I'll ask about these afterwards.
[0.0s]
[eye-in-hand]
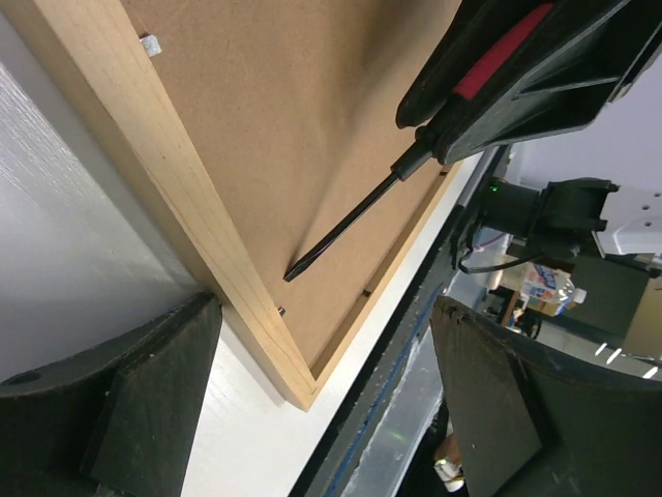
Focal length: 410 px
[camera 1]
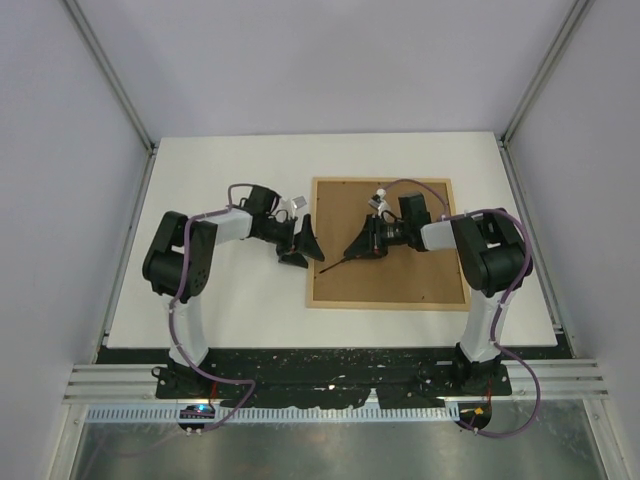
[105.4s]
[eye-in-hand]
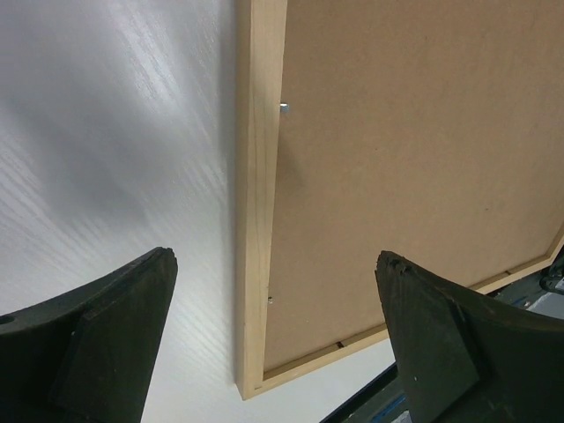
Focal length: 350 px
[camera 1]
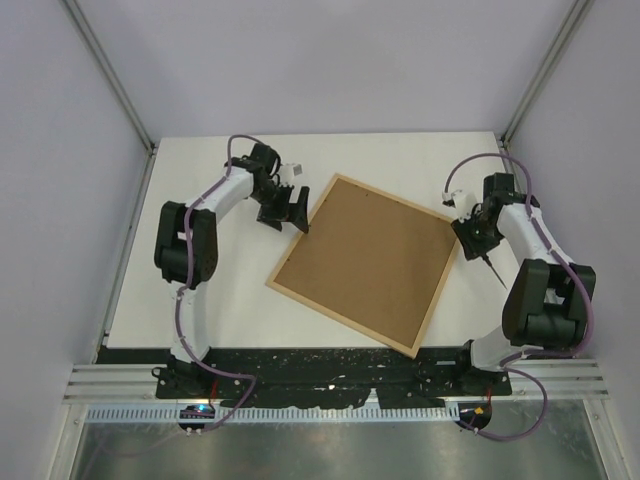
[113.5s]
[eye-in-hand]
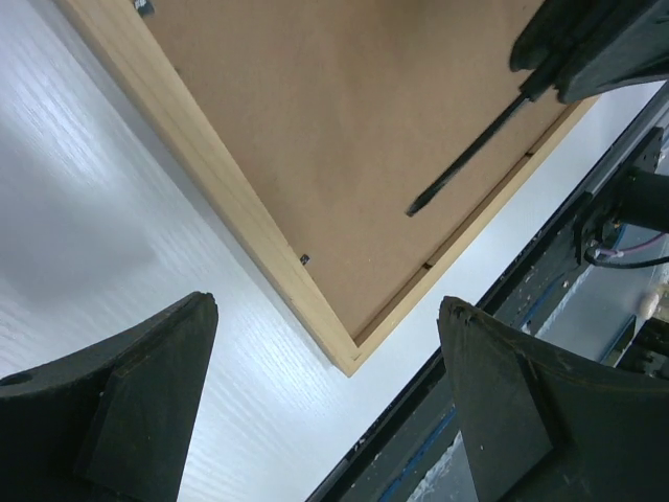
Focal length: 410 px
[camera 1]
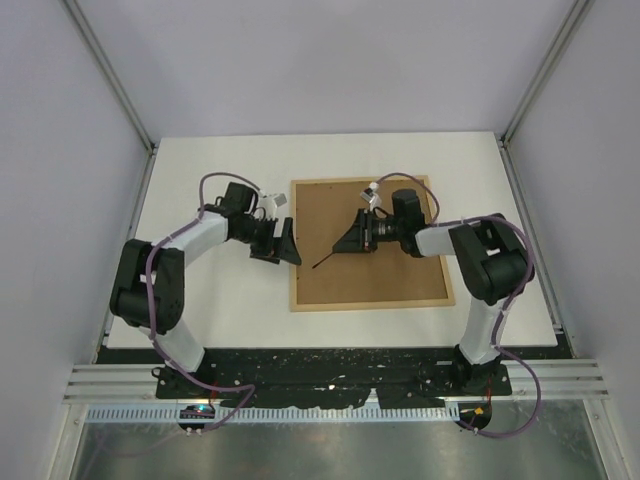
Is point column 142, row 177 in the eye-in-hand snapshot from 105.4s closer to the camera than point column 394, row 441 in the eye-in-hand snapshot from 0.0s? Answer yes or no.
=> yes
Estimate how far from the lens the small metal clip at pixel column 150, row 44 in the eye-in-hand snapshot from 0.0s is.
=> around 0.095 m
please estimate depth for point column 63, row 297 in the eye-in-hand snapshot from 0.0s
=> around 0.104 m
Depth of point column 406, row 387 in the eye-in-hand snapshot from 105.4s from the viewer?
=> around 0.115 m
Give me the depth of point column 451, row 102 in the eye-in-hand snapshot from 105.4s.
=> around 0.213 m
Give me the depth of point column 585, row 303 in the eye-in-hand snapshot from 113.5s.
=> around 0.564 m
